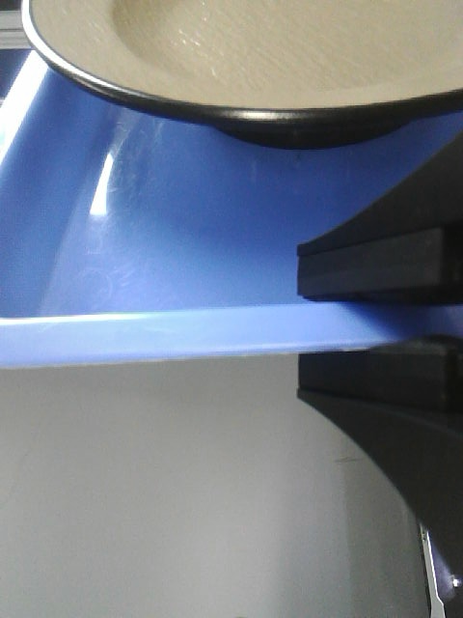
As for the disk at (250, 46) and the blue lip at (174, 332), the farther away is the disk.
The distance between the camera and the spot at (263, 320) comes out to 11.0 cm.
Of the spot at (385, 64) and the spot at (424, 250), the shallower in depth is the spot at (424, 250).
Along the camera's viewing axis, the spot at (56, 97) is 22.3 cm out.
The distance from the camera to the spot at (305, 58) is 20.1 cm.
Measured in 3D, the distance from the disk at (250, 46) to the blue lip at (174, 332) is 15.8 cm.
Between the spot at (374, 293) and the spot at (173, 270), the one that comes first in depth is the spot at (374, 293).
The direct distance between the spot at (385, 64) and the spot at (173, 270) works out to 11.9 cm.
